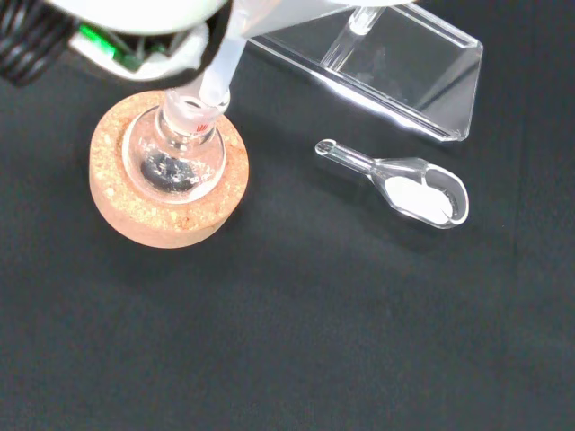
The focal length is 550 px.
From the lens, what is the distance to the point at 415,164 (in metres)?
0.339

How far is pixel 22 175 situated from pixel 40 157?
0.043ft

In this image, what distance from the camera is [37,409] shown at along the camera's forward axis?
0.246 m

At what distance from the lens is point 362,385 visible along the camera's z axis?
30.5 centimetres

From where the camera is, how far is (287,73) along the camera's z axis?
357 mm

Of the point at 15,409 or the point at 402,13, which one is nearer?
the point at 15,409

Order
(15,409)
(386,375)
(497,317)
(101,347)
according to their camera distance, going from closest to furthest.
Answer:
(15,409), (101,347), (386,375), (497,317)

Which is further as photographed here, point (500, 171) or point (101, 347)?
point (500, 171)

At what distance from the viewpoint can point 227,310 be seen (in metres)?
0.292

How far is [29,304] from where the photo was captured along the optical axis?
258 mm

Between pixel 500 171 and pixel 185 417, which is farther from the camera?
pixel 500 171

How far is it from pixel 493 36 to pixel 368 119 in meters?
0.155

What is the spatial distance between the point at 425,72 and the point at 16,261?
294 mm

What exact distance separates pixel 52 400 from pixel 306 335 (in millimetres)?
129

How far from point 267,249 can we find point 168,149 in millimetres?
86

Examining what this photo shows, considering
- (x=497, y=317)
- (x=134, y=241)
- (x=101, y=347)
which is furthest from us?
(x=497, y=317)

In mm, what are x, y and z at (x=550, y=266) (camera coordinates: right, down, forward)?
(181, 35, 385)

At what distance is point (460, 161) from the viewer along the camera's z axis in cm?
38.7

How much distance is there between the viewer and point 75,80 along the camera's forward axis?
0.303m

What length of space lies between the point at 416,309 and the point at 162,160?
0.578ft

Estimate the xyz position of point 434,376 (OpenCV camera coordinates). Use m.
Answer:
(0.084, 0.094, 0.323)

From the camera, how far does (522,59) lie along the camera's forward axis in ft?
1.465

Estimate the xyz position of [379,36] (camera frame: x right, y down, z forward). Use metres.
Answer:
(0.064, -0.129, 0.394)
